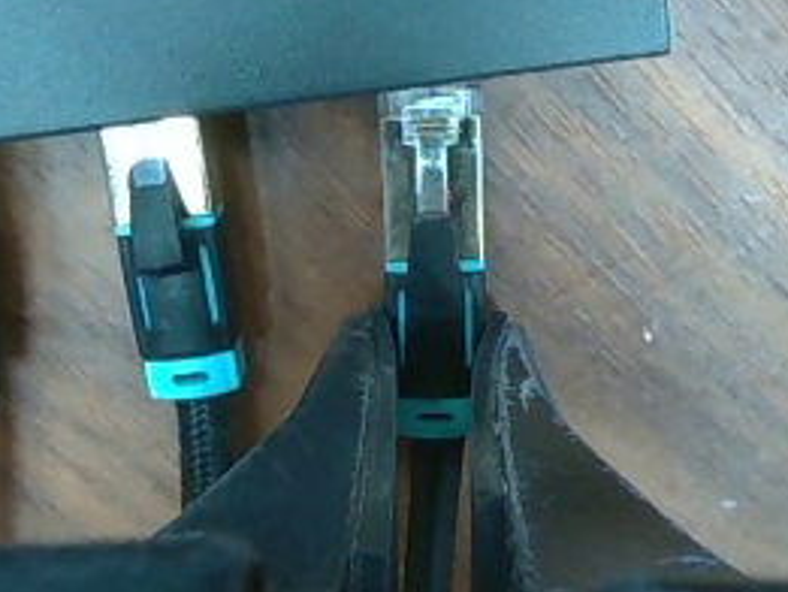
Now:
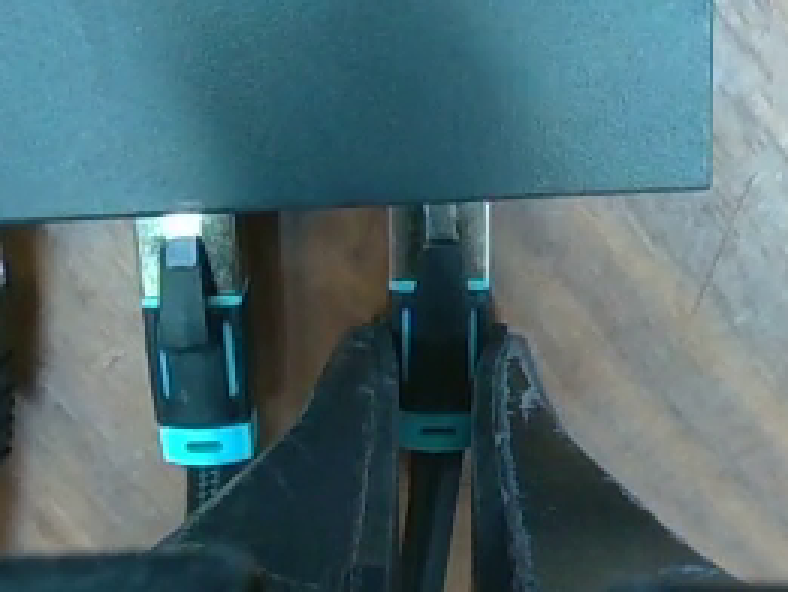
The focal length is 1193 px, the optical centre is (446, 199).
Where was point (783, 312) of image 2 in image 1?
out of view
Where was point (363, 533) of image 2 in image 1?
on the gripper
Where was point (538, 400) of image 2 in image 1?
on the gripper
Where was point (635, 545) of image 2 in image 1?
on the gripper
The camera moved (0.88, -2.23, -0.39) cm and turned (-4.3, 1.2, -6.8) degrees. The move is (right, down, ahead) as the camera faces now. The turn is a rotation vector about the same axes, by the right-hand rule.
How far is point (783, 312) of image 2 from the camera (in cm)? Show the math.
In image 1: out of view, so can't triangulate
Estimated depth ~ 15.6 cm
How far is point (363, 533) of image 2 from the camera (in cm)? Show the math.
In image 1: it moves with the camera, so can't triangulate
Estimated depth ~ 8.5 cm
